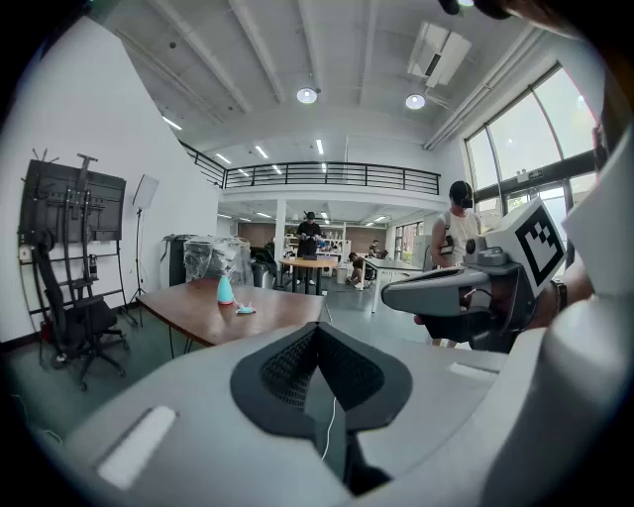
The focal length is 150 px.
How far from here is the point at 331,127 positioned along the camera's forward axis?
4.07 m

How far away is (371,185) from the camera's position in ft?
13.95

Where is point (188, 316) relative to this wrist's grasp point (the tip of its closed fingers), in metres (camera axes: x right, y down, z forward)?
(-0.573, 0.247, 0.398)

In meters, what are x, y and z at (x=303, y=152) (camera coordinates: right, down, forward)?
(-0.559, -4.120, 5.793)

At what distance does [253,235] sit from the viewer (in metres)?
6.59

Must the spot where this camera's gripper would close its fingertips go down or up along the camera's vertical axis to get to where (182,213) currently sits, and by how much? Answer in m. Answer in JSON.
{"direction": "up", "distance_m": 0.640}

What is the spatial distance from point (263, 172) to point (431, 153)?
5.95 metres

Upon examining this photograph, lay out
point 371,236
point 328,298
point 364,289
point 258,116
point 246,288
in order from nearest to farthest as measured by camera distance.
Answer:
point 246,288 < point 328,298 < point 364,289 < point 258,116 < point 371,236

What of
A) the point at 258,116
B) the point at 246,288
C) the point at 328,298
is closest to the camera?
the point at 246,288

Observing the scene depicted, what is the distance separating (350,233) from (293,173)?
12.903 ft

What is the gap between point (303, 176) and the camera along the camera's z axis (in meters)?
4.55

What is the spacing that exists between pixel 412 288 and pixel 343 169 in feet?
16.15

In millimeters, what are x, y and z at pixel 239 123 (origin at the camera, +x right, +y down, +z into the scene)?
(-2764, -4488, 4056)

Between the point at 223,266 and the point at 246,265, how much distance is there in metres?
0.35

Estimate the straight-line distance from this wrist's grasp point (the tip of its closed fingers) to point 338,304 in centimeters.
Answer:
254.4

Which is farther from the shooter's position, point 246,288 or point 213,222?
point 213,222

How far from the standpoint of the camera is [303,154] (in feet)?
19.51

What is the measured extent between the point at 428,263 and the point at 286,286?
14.097ft

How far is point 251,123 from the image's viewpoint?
160.39 inches

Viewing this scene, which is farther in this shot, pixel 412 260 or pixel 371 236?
pixel 371 236

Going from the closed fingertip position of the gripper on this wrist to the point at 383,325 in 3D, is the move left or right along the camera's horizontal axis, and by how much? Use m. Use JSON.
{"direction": "right", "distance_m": 0.908}

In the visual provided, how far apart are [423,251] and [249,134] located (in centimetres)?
725.6

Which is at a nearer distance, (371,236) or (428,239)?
(428,239)

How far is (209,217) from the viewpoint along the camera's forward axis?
2.66 m

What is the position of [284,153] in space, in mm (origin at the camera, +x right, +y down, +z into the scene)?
(-1408, -4196, 5916)

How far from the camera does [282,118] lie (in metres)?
3.99

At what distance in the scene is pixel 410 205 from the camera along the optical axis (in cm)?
392.6
